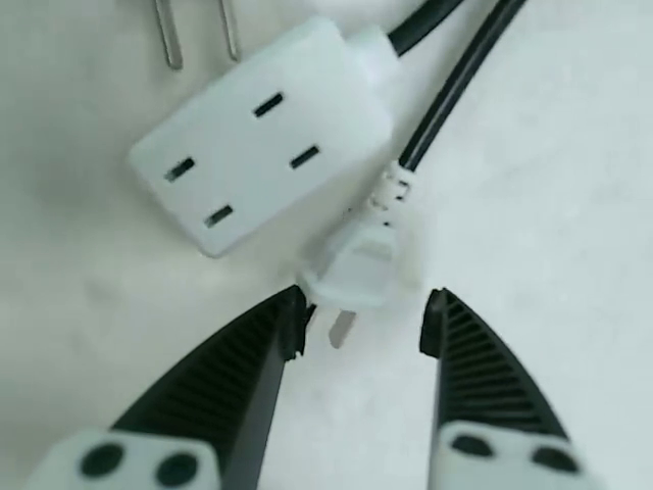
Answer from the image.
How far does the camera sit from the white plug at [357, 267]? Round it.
12 centimeters
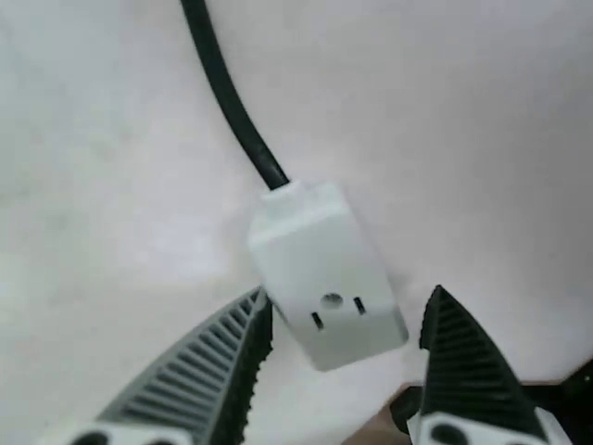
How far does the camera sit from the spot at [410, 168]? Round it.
11 centimeters
